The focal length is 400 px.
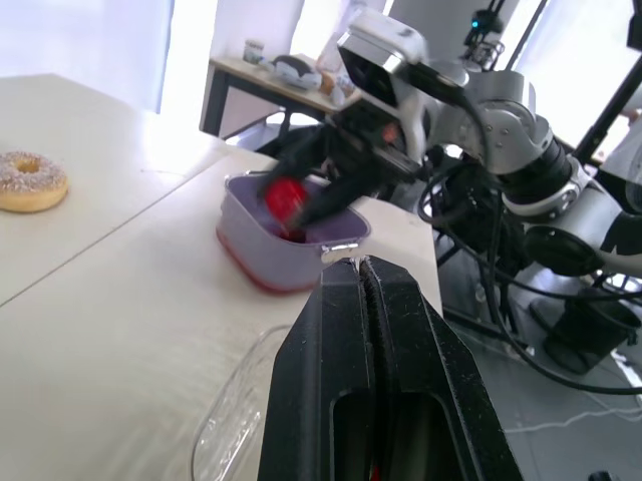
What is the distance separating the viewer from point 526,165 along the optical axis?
11.92 inches

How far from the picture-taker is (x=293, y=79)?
1269 mm

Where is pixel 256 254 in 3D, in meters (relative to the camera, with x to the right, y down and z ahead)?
(-0.065, 0.013, 0.396)

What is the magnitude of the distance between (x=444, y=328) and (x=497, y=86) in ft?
0.876

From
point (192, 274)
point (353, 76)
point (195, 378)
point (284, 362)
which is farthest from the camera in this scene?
point (192, 274)

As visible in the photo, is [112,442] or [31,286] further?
[31,286]

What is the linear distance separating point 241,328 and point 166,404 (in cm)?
9.9

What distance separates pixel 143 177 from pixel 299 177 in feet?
1.071

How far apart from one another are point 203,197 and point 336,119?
0.315 metres

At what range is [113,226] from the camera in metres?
0.426

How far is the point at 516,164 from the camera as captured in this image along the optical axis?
0.303 metres

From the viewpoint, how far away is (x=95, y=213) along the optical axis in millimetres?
434

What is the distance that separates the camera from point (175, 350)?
32.0 centimetres

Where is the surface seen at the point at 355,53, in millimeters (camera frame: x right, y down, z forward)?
(19, -101, 211)

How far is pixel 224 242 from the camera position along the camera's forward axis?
0.444 metres

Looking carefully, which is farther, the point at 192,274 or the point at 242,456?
the point at 192,274

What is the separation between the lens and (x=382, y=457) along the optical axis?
0.062 m

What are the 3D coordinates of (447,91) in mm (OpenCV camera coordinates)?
(71, -84, 220)

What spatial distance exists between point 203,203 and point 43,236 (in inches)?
7.40

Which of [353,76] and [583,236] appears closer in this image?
[353,76]

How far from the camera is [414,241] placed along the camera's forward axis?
64.8 cm

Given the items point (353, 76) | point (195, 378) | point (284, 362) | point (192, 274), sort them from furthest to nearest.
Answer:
point (192, 274) → point (195, 378) → point (353, 76) → point (284, 362)

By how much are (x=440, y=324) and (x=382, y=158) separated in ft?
0.662
